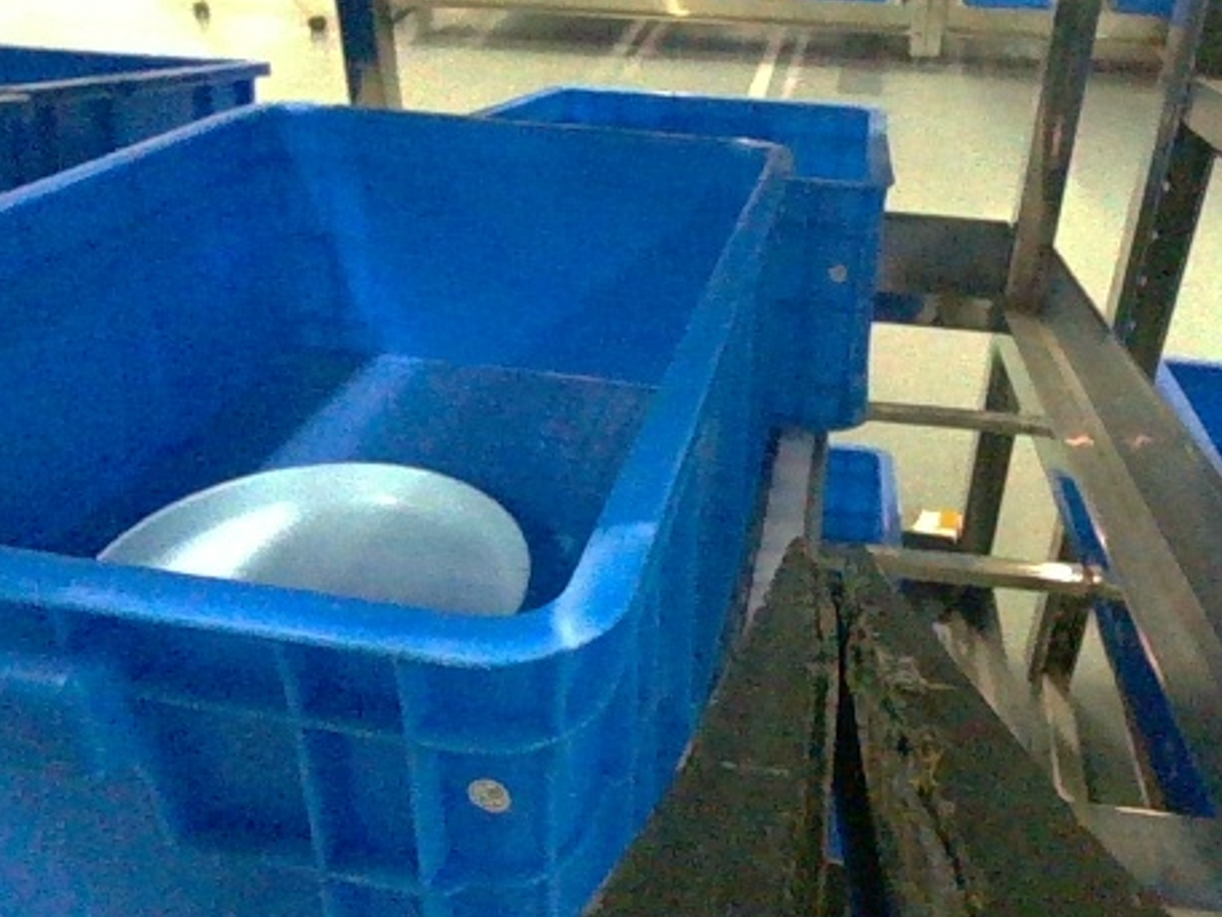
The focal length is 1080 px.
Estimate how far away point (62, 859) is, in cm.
26.6
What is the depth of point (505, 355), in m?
0.690
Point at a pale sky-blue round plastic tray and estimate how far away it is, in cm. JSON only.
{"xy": [328, 537], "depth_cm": 51.7}
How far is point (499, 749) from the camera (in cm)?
22.6
